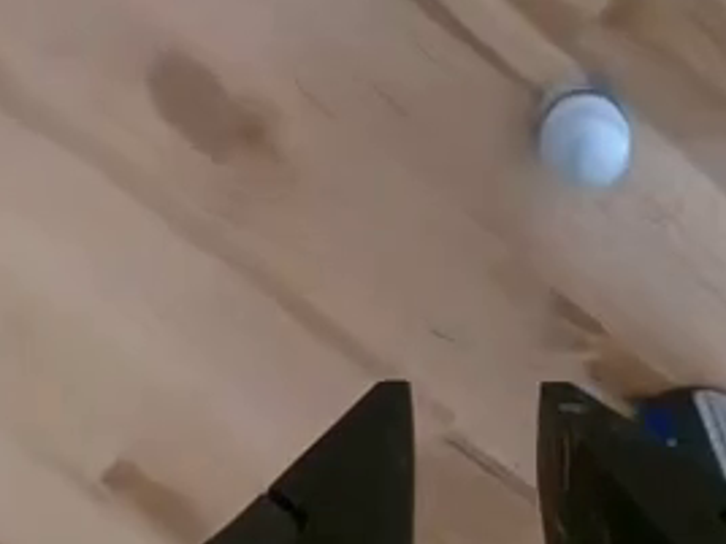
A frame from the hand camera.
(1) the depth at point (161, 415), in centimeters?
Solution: Close to 24.0 centimeters.
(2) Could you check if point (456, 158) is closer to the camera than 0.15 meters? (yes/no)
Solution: no
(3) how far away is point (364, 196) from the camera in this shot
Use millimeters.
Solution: Its depth is about 209 millimeters.
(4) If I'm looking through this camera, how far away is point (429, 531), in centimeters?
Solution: Depth: 23.7 centimeters.
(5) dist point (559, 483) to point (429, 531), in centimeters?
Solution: 15.3 centimeters or so.
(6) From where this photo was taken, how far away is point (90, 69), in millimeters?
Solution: Approximately 210 millimeters.
